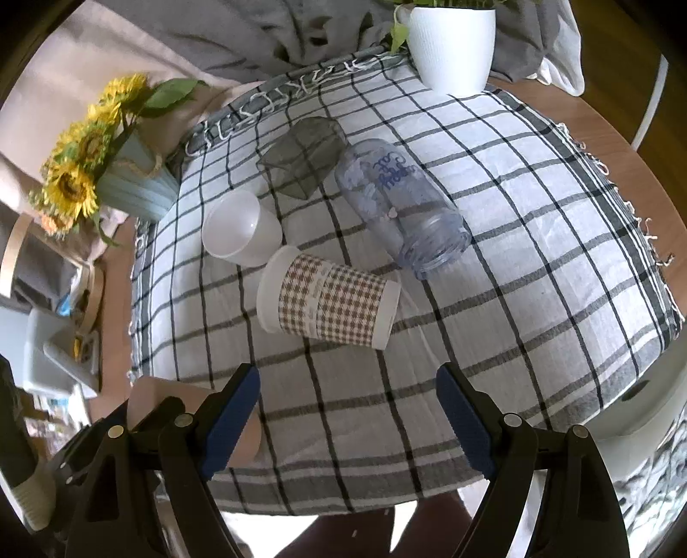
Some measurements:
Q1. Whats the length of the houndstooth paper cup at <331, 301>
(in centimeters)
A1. Looks like 9.5 cm.

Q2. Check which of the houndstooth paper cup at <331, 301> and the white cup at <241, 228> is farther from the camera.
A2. The white cup is farther.

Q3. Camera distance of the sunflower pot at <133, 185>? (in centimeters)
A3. Roughly 28.7 cm.

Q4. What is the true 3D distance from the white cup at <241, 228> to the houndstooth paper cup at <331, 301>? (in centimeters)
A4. Straight line: 11.3 cm.

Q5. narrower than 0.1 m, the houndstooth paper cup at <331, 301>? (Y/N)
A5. Y

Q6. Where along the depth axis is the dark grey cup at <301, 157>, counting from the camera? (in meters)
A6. 0.239 m.

